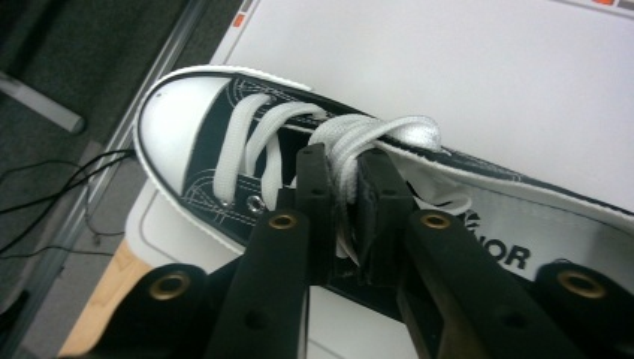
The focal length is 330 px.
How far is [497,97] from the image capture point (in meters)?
0.176

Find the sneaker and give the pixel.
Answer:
(225,142)

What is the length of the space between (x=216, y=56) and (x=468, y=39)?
6.24 inches

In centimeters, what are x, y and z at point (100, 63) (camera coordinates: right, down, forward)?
(-88.0, -47.3, 131.0)

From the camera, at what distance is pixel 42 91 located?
133.2 cm

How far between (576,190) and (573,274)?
12.7cm

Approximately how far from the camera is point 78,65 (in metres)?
1.327

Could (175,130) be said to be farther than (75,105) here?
No

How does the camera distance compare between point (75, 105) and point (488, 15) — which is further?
point (75, 105)

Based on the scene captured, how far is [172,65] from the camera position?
1227 millimetres

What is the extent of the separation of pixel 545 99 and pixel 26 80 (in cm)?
183.5

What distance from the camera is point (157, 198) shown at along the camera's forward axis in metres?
0.201

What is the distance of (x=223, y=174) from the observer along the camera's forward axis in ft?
0.485

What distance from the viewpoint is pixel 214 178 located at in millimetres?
151

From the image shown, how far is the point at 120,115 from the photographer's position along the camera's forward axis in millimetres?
1248

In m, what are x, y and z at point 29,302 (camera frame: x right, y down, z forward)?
(-1.061, 0.453, 1.188)

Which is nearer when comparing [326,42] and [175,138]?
[175,138]

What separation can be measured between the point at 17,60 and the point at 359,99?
1.835m
